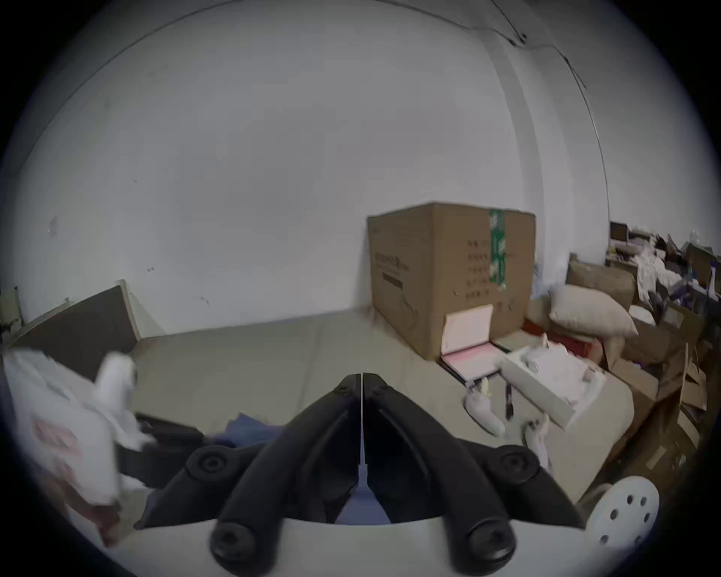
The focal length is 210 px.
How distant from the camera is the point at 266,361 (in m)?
0.682

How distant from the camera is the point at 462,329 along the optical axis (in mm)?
642

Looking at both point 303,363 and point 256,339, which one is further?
point 256,339

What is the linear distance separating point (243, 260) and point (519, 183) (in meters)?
2.108

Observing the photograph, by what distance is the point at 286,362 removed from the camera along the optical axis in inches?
26.85

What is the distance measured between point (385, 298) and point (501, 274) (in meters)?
0.517

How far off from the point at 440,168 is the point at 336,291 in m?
0.971

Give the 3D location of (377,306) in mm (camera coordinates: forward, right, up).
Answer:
(1115, 90, -91)

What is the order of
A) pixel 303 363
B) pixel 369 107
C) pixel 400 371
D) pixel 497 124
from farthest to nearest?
pixel 497 124 > pixel 369 107 > pixel 303 363 > pixel 400 371

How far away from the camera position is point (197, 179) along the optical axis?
0.778m

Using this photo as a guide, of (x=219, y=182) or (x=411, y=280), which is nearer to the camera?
(x=411, y=280)

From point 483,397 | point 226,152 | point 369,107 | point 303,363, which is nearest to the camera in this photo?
point 483,397

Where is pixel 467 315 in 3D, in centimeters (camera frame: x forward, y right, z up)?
(63.5, 34.9, -8.6)

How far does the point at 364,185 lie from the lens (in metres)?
1.031

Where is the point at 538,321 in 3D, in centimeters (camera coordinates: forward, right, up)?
(70.3, 76.6, -14.1)

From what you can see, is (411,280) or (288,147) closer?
(411,280)

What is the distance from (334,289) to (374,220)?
413 millimetres

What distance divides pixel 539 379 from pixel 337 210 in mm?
1064

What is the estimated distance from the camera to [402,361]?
65.6 centimetres

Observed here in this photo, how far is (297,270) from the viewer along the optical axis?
1.050 m

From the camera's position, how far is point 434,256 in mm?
560

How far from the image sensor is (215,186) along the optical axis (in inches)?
32.39

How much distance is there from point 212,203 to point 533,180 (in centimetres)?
231.5
